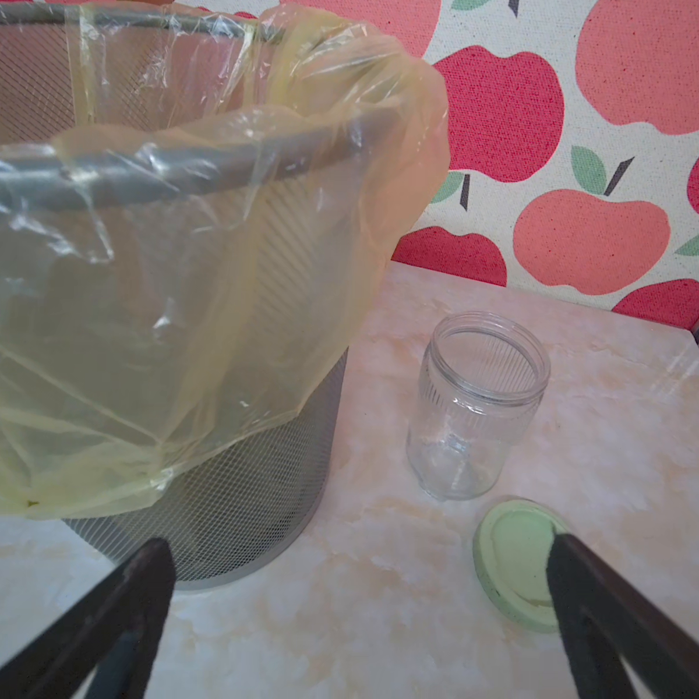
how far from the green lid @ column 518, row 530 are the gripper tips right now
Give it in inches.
10.1 inches.
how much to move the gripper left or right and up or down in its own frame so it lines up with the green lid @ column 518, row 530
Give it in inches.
4.9 inches to the right, 6.7 inches down.
